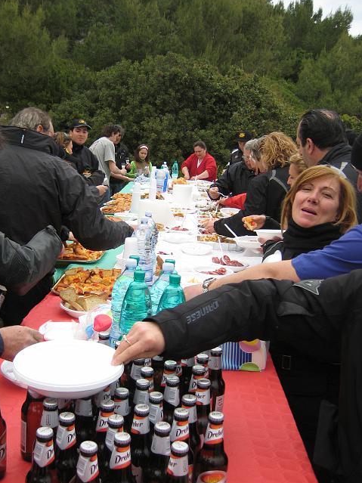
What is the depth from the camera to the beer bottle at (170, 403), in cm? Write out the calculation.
Edges: (170, 375), (170, 425)
Real size across the line of sight: about 12.5 cm
Size in pixels = 425 - 375 = 50 px
Focal length: about 480 px
Depth = focal length * real size / size in pixels = 480 * 12.5 / 50 = 120.0 cm
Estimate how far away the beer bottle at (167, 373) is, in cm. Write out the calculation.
Edges: (167, 360), (162, 391)
Real size across the line of sight: about 8.3 cm
Size in pixels = sqrt((167 - 162)^2 + (391 - 360)^2) = 31 px
Depth = focal length * real size / size in pixels = 480 * 8.3 / 31 = 128.5 cm
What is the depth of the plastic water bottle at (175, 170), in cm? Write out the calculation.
Edges: (175, 160), (175, 178)
Real size across the line of sight: about 32.7 cm
Size in pixels = 178 - 160 = 18 px
Depth = focal length * real size / size in pixels = 480 * 32.7 / 18 = 872.0 cm
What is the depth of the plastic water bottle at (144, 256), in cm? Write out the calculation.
Edges: (145, 218), (149, 286)
Real size across the line of sight: about 34.8 cm
Size in pixels = sqrt((149 - 145)^2 + (286 - 218)^2) = 68 px
Depth = focal length * real size / size in pixels = 480 * 34.8 / 68 = 245.6 cm
